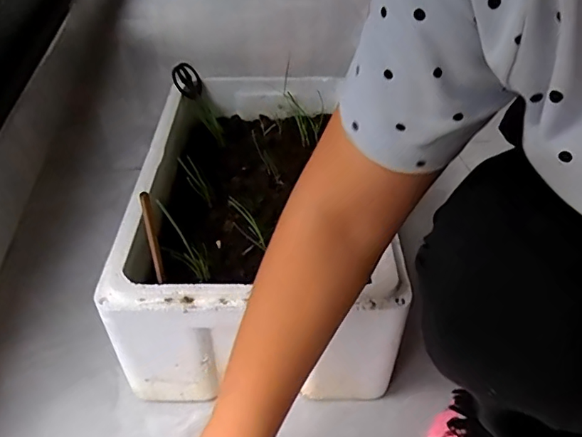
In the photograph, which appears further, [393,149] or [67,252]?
[67,252]

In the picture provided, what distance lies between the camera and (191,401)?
0.559 metres

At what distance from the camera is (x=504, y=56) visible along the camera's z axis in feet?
0.662

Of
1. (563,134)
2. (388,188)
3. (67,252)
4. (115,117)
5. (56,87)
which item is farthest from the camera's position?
(115,117)

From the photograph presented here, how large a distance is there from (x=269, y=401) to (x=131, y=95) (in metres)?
1.222

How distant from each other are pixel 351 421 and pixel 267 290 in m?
0.277

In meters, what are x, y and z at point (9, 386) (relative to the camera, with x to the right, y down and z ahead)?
(-0.327, 0.195, 0.575)

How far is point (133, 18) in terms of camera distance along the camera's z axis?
151.7 cm

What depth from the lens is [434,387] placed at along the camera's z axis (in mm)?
571

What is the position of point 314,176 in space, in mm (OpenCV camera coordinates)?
(16, -29, 335)

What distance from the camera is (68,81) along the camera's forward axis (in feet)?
3.527

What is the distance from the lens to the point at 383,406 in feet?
1.830

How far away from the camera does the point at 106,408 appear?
563 mm

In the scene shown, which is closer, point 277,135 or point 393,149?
point 393,149

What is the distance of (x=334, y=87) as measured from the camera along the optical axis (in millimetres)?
773

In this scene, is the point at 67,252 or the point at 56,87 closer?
the point at 67,252

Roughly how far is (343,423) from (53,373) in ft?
1.151

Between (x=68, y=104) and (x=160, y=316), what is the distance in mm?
780

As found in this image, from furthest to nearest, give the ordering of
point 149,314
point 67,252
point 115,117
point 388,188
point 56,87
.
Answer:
point 115,117 > point 56,87 > point 67,252 > point 149,314 > point 388,188

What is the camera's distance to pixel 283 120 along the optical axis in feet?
2.599

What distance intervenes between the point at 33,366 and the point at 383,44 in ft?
1.860

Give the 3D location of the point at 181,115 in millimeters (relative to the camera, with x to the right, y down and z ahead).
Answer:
(-162, -152, 733)

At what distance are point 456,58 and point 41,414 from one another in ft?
1.845
